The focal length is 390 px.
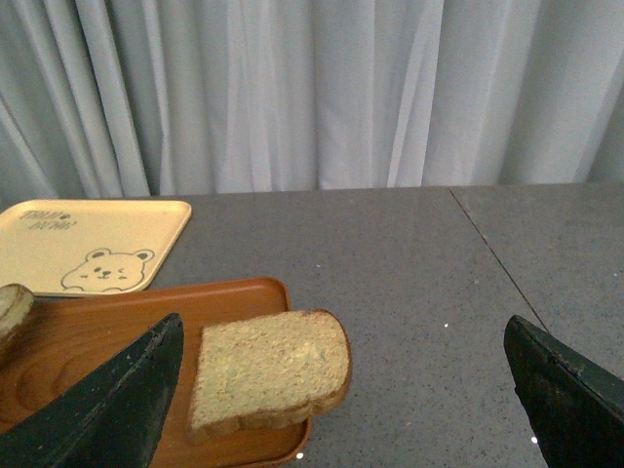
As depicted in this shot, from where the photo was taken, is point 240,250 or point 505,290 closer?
point 505,290

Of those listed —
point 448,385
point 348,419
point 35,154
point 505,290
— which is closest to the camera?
point 348,419

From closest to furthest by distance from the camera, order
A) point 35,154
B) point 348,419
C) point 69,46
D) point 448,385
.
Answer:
point 348,419 < point 448,385 < point 69,46 < point 35,154

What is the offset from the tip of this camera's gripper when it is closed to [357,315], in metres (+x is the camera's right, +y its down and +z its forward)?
(0.043, 0.064, 0.336)

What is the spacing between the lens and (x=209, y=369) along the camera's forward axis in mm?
353

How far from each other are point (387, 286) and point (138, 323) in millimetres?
291

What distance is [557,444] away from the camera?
0.08 m

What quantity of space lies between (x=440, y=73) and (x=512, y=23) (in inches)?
4.62

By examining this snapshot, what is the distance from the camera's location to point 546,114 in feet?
2.09

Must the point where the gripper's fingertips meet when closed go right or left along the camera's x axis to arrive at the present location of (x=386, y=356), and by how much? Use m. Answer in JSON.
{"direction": "right", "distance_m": 0.067}

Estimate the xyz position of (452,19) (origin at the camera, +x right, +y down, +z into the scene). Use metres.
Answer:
(0.196, -0.307, 0.537)

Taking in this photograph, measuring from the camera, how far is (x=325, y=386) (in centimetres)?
32.3

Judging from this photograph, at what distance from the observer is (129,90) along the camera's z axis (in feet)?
1.96

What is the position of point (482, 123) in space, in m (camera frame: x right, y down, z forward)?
(0.274, -0.186, 0.624)

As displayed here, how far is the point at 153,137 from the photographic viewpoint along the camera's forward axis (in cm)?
64.5

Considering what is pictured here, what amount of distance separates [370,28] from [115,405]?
565 mm

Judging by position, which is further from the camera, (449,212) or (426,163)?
(426,163)

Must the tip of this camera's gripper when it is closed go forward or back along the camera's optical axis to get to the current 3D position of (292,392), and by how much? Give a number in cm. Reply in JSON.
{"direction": "forward", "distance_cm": 22.2}

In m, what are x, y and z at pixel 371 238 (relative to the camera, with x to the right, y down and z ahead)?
(0.087, 0.000, 0.566)

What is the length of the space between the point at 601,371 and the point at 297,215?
0.56 m

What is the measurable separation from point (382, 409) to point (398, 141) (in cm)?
43.2

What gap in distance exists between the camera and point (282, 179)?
69.1 centimetres

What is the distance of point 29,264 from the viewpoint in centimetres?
52.2

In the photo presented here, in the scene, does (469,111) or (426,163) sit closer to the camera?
(469,111)

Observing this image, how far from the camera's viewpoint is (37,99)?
60.6cm

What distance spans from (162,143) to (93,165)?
5.13 inches

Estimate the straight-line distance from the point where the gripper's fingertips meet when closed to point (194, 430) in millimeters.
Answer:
265
